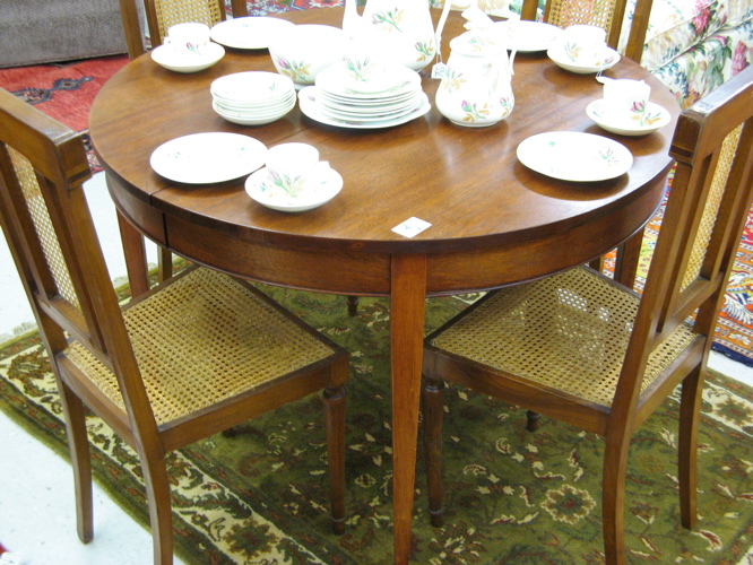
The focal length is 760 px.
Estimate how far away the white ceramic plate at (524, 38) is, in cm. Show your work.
Edge pixels: (495, 28), (562, 32)
True size ≈ 15.9 cm
Size in pixels = √((562 - 495)² + (32 - 28)²) = 67 px
Distance from the camera = focal length × true size / size in pixels = 760 × 15.9 / 67 = 180.4 cm
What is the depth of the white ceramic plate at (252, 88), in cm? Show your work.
Edge pixels: (210, 88), (294, 88)
True size ≈ 16.0 cm
Size in pixels = 294 - 210 = 84 px
Distance from the camera = focal length × true size / size in pixels = 760 × 16.0 / 84 = 144.8 cm
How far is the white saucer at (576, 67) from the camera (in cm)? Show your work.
Edge pixels: (547, 55), (620, 58)
True size ≈ 15.8 cm
Size in pixels = √((620 - 547)² + (58 - 55)²) = 73 px
Distance from the camera = focal length × true size / size in pixels = 760 × 15.8 / 73 = 164.5 cm
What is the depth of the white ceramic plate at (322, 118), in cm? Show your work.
Edge pixels: (297, 101), (430, 109)
True size ≈ 25.1 cm
Size in pixels = √((430 - 297)² + (109 - 101)²) = 133 px
Distance from the camera = focal length × true size / size in pixels = 760 × 25.1 / 133 = 143.4 cm
